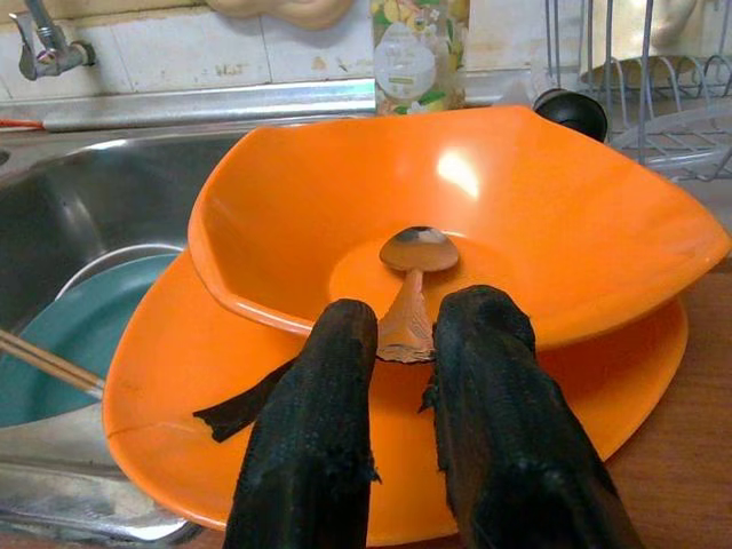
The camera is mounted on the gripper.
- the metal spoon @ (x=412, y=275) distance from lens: 8 inches
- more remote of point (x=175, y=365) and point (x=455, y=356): point (x=175, y=365)
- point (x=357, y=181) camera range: 10 inches
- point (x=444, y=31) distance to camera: 14 inches
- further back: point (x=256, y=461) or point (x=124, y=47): point (x=124, y=47)
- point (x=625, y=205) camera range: 7 inches
